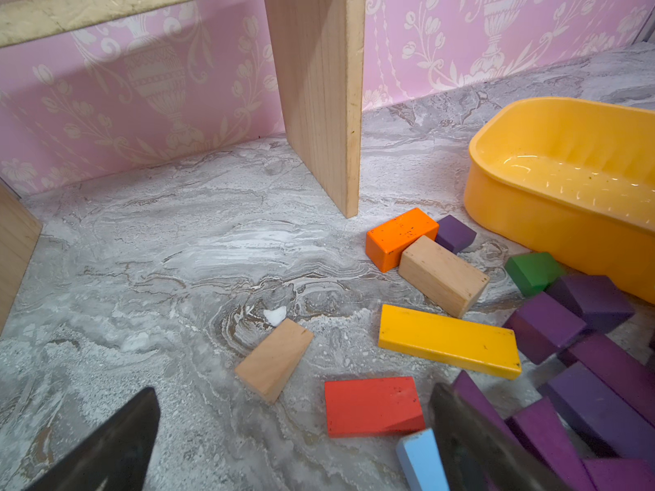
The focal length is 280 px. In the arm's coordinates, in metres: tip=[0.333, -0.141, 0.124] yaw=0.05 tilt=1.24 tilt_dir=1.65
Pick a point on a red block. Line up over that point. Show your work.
Red block: at (370, 406)
Going straight down, the gripper lands at: (314, 457)
Offset right in the image ≈ 0.038 m
Offset up in the image ≈ 0.022 m
Image right, in the arm's axes = (cos(yaw), sin(yaw)) = (cos(0.05), sin(0.05)) = (0.999, 0.050)
Image up, in the arm's axes = (-sin(yaw), cos(yaw)) = (-0.050, 0.999)
Move = offset right · image right + offset up · image up = 0.038 · (0.999, 0.050) + 0.022 · (-0.050, 0.999) = (0.037, 0.024) m
Target = tip + move = (0.333, -0.141) + (0.037, 0.024) = (0.370, -0.117) m
Length of the move = √(0.037² + 0.024²) = 0.044 m
Lined up before the move (within 0.02 m)? 0.044 ≥ 0.02, so no
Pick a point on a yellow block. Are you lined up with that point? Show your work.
Yellow block: at (466, 345)
Going straight down, the gripper lands at: (314, 457)
Offset right in the image ≈ 0.111 m
Offset up in the image ≈ 0.056 m
Image right, in the arm's axes = (cos(yaw), sin(yaw)) = (cos(0.05), sin(0.05)) = (0.999, 0.050)
Image up, in the arm's axes = (-sin(yaw), cos(yaw)) = (-0.050, 0.999)
Move = offset right · image right + offset up · image up = 0.111 · (0.999, 0.050) + 0.056 · (-0.050, 0.999) = (0.108, 0.061) m
Target = tip + move = (0.333, -0.141) + (0.108, 0.061) = (0.441, -0.080) m
Length of the move = √(0.108² + 0.061²) = 0.124 m
Lined up (within 0.02 m)? 0.124 ≥ 0.02, so no
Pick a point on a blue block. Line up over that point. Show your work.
Blue block: at (416, 447)
Going straight down, the gripper lands at: (314, 457)
Offset right in the image ≈ 0.058 m
Offset up in the image ≈ -0.002 m
Image right, in the arm's axes = (cos(yaw), sin(yaw)) = (cos(0.05), sin(0.05)) = (0.999, 0.050)
Image up, in the arm's axes = (-sin(yaw), cos(yaw)) = (-0.050, 0.999)
Move = offset right · image right + offset up · image up = 0.058 · (0.999, 0.050) + (-0.002) · (-0.050, 0.999) = (0.058, 0.001) m
Target = tip + move = (0.333, -0.141) + (0.058, 0.001) = (0.391, -0.140) m
Length of the move = √(0.058² + 0.001²) = 0.058 m
Lined up before the move (within 0.02 m)? 0.058 ≥ 0.02, so no
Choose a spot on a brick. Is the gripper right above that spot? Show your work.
Brick: at (545, 324)
Going straight down, the gripper lands at: (314, 457)
Offset right in the image ≈ 0.158 m
Offset up in the image ≈ 0.059 m
Image right, in the arm's axes = (cos(yaw), sin(yaw)) = (cos(0.05), sin(0.05)) = (0.999, 0.050)
Image up, in the arm's axes = (-sin(yaw), cos(yaw)) = (-0.050, 0.999)
Move = offset right · image right + offset up · image up = 0.158 · (0.999, 0.050) + 0.059 · (-0.050, 0.999) = (0.155, 0.067) m
Target = tip + move = (0.333, -0.141) + (0.155, 0.067) = (0.488, -0.074) m
Length of the move = √(0.155² + 0.067²) = 0.169 m
Lined up (within 0.02 m)? 0.169 ≥ 0.02, so no
